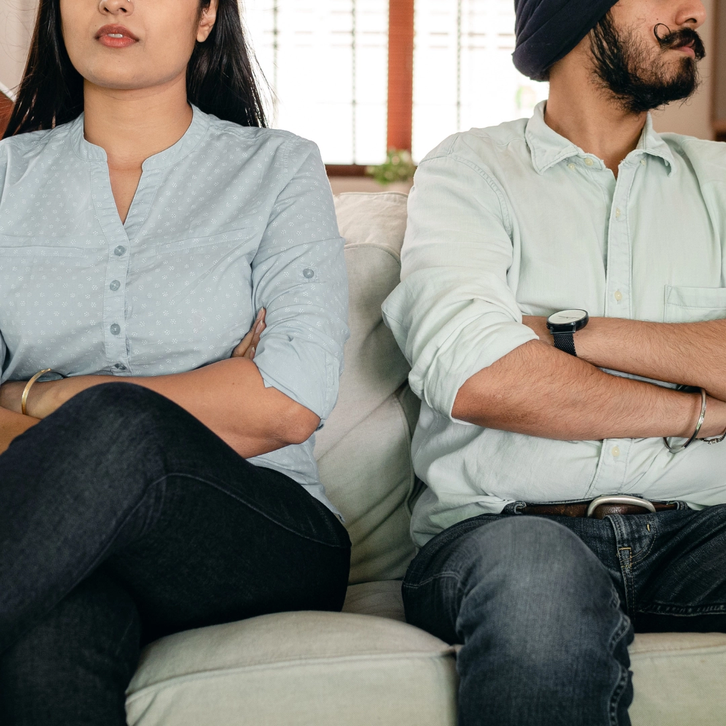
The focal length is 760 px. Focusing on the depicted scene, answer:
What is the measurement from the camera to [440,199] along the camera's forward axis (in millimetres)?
1229

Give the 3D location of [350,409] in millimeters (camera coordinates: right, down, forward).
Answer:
(-22, 82, 1332)

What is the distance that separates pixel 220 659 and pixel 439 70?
5.26 m

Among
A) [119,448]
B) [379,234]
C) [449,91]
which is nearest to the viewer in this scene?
[119,448]

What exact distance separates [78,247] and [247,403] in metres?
0.36

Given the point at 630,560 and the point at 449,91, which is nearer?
the point at 630,560

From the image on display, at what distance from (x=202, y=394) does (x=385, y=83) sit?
4.90 metres

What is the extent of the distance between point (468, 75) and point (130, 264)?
4912 millimetres

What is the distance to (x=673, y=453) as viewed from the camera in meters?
1.12

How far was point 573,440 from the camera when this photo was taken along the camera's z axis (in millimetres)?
1104

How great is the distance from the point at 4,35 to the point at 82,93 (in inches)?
34.3

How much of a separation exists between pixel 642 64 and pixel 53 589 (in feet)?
3.96

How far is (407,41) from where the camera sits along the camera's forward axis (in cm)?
534

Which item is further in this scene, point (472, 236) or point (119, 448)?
point (472, 236)

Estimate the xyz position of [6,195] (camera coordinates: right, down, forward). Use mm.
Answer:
(-540, -254, 1149)

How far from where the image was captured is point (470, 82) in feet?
18.0

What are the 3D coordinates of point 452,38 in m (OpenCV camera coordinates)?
(0.63, -2.30, 5.39)

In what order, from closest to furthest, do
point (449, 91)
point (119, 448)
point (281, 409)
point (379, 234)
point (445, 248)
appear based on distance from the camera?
point (119, 448), point (281, 409), point (445, 248), point (379, 234), point (449, 91)

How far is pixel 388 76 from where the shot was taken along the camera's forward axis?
540 cm

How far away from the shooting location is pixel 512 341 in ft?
3.47

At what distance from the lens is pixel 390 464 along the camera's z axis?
1.33 m

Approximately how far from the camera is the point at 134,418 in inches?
30.3
